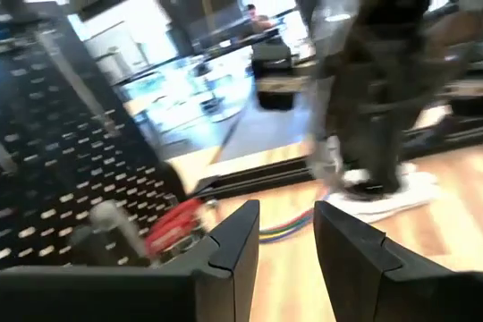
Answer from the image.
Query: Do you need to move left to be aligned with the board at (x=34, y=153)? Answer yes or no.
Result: Yes.
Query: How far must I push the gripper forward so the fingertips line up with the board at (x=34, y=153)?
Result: 179 mm.
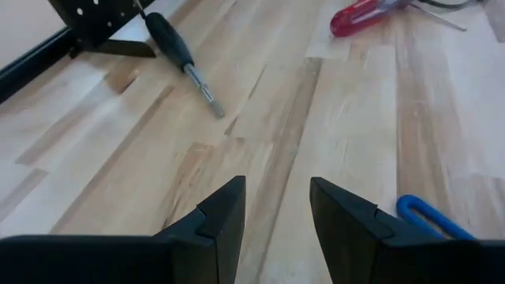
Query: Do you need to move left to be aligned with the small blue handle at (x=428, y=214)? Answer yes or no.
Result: No.
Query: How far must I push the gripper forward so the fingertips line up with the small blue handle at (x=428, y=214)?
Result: 30 mm.
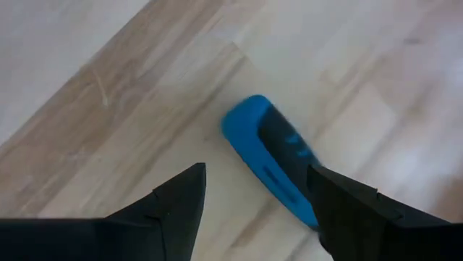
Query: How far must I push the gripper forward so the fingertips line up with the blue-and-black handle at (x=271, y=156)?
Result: 10 mm.
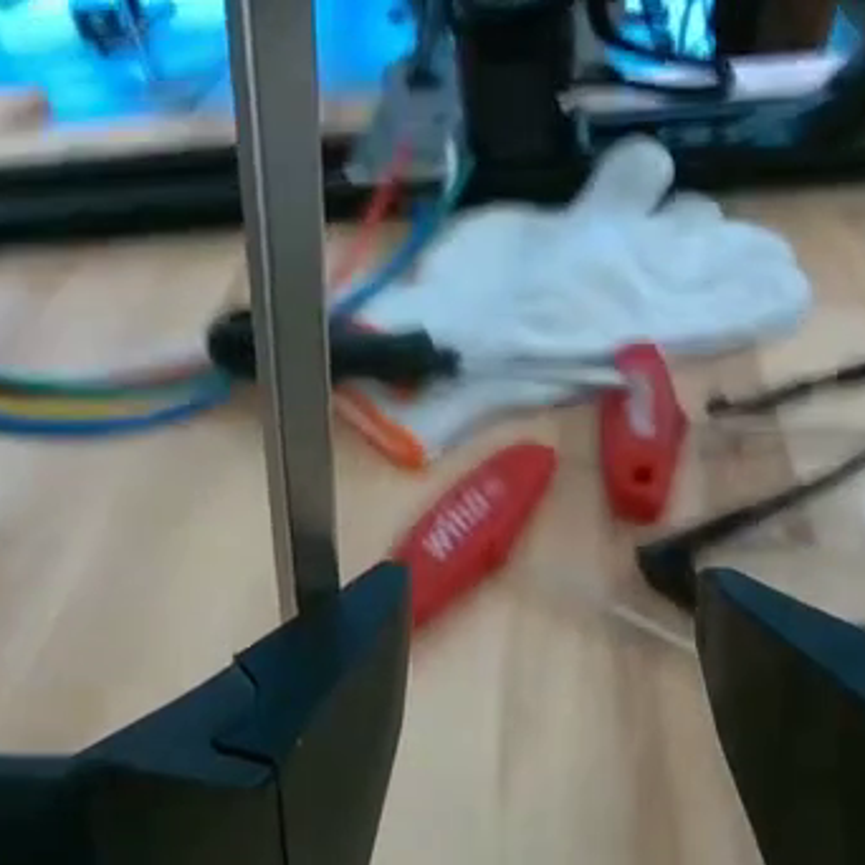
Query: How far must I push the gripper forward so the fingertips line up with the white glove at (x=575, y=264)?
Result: 226 mm.
